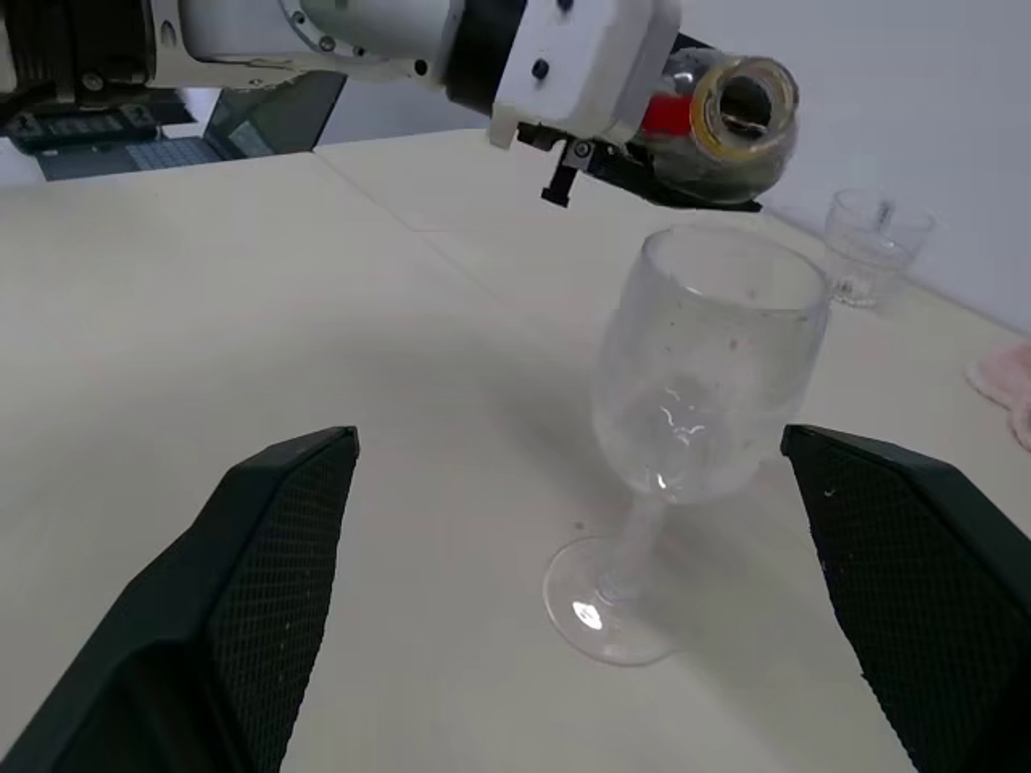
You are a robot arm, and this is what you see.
Q: Pushing it toward the image centre, which direction does the bottle at pixel (735, 119) go: left or right?
A: left
Q: If they were exactly equal in size, which would fill more of the frame: the bottle at pixel (735, 119) or the tumbler at pixel (873, 242)?
A: the bottle
